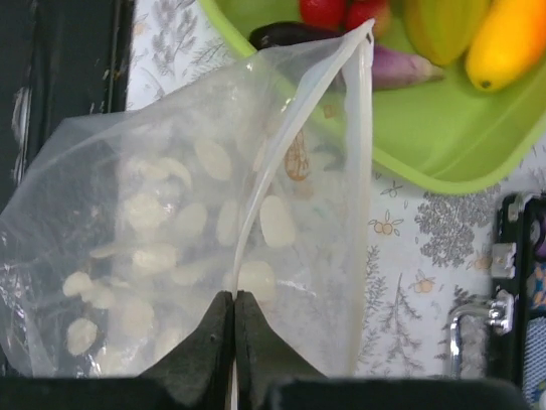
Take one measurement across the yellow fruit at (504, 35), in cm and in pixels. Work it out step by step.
True size ≈ 5.1 cm
Opposite edges: (483, 24), (541, 56)
Apparent size = sqrt((541 - 483)^2 + (56 - 24)^2) = 66 px
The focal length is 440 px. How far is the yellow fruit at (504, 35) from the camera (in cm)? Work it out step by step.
Depth = focal length * true size / apparent size = 440 * 5.1 / 66 = 34.0 cm
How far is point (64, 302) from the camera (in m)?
0.343
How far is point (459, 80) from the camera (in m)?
0.383
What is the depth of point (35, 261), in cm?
34.5
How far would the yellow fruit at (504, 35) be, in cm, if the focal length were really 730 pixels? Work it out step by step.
Depth = focal length * true size / apparent size = 730 * 5.1 / 66 = 56.4 cm
